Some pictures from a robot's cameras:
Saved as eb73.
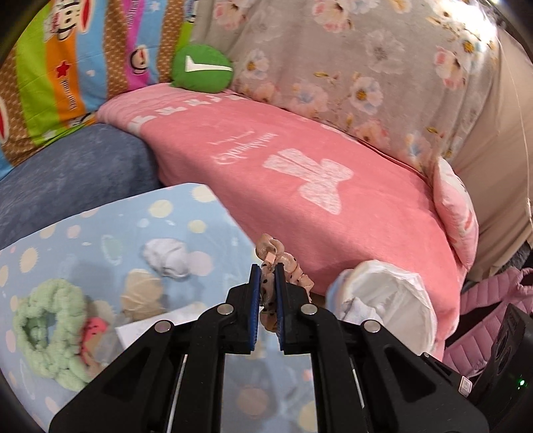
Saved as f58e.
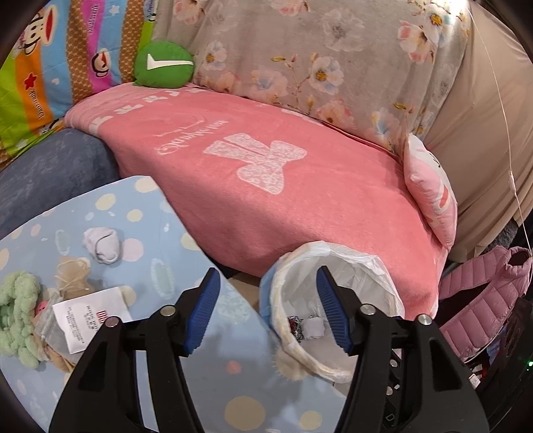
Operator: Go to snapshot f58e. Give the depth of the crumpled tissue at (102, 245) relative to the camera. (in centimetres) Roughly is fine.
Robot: 23 centimetres
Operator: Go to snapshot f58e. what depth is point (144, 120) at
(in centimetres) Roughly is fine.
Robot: 52 centimetres
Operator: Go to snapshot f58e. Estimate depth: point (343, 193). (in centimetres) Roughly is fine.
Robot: 49 centimetres
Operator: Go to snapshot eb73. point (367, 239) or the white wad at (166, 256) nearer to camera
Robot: the white wad at (166, 256)
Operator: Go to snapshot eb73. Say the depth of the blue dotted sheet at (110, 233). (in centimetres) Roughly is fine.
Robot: 29 centimetres
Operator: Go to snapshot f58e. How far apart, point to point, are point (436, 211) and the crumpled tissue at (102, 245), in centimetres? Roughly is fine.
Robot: 89 centimetres
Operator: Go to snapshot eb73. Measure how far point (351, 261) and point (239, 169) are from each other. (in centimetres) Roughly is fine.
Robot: 33 centimetres
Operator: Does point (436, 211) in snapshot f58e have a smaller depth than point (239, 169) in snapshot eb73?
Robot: no
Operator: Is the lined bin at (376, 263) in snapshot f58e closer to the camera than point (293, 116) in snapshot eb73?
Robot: yes
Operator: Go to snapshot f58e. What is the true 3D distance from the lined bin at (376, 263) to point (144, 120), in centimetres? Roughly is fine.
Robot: 75 centimetres
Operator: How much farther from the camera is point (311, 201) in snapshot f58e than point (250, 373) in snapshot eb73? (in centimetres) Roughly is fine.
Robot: 23 centimetres
